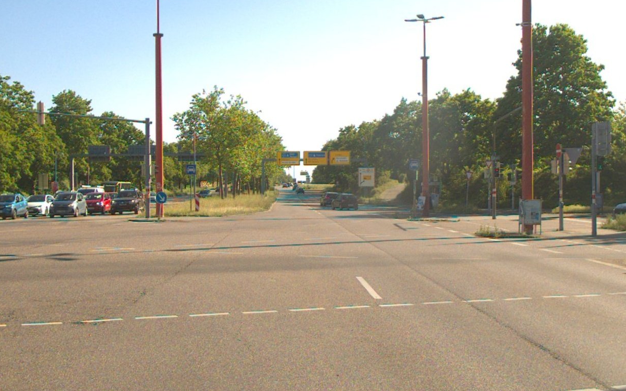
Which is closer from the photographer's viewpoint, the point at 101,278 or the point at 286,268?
the point at 101,278

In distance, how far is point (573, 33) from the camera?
67.0 m

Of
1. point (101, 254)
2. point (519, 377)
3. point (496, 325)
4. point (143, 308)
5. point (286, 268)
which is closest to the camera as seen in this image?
point (519, 377)

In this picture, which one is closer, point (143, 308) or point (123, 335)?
point (123, 335)

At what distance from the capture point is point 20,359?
771 centimetres

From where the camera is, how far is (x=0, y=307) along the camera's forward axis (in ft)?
36.5

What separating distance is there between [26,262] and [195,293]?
22.4 feet

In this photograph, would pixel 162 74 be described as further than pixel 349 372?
Yes

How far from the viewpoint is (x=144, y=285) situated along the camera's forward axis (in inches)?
538

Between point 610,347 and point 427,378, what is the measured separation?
270cm

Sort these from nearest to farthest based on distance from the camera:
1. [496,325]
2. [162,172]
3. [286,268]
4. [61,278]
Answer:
[496,325], [61,278], [286,268], [162,172]

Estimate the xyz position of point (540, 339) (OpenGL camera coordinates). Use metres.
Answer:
(2.48, -1.50, -9.12)

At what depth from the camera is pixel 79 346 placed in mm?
8400

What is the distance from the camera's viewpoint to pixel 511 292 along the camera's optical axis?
43.4 feet

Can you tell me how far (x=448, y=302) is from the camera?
12.0m

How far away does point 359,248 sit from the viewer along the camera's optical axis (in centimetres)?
2244

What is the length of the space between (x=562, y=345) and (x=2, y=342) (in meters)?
5.89

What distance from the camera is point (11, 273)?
50.8 feet

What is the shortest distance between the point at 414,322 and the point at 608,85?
203ft

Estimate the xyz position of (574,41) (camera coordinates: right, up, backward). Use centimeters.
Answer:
(2032, 1142, -6506)

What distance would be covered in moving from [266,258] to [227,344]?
10417mm

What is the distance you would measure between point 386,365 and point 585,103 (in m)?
60.1

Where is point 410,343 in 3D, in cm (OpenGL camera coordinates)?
(102, -148, -870)
